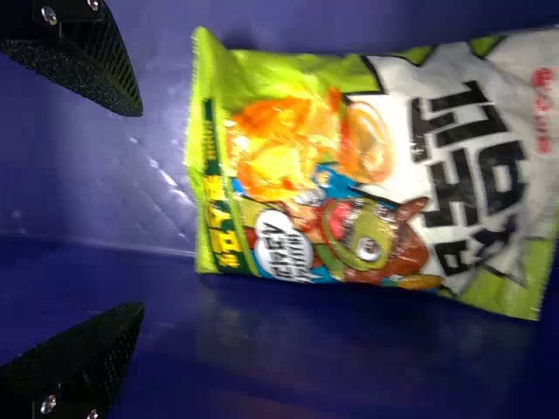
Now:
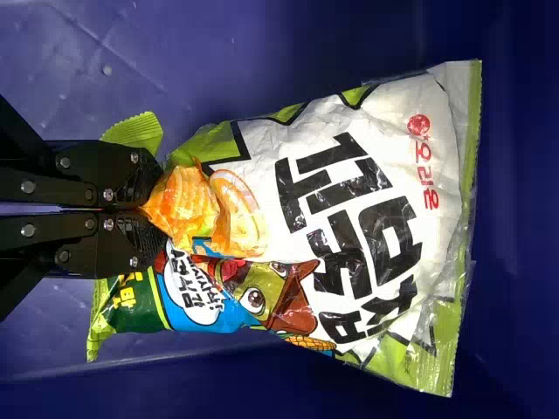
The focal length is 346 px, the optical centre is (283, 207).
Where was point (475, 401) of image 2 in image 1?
[541, 369]
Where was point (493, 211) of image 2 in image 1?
out of view
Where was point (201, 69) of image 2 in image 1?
out of view
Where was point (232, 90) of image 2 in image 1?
out of view
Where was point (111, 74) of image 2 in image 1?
out of view
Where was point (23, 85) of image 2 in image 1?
out of view
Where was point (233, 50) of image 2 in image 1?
out of view
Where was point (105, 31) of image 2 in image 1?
out of view
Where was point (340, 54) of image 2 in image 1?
out of view
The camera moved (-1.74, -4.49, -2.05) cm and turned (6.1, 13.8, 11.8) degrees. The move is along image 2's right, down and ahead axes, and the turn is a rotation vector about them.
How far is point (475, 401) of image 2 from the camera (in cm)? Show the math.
Match in image 1: (541, 369)
Lens distortion: small
Without the rotation = (541, 369) rotated by (-6.1, -13.8, -11.8) degrees = (464, 345)
Parallax in y = 345 − 401 = -56 px
Pixels from centre = 345 − 207 = 138 px
Depth = (focal length × move down − pixels from centre × move ahead) / parallax = (346 × (-4.49) − 138 × (-2.05)) / (-56) = (-1553.54 − (-282.9)) / (-56) = -1270.64 / (-56) = 22.7 cm
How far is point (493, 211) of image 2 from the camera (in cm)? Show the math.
Match in image 1: out of view, so can't triangulate
Depth by eye ≈ 21.4 cm
